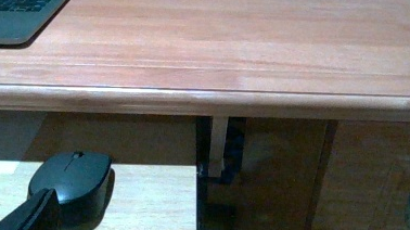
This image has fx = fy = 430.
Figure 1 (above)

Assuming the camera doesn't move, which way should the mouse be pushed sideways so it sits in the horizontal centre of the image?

right

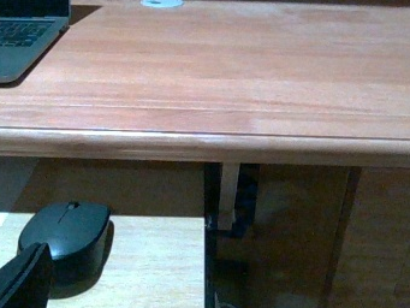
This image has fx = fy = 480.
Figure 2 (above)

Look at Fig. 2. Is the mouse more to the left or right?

left

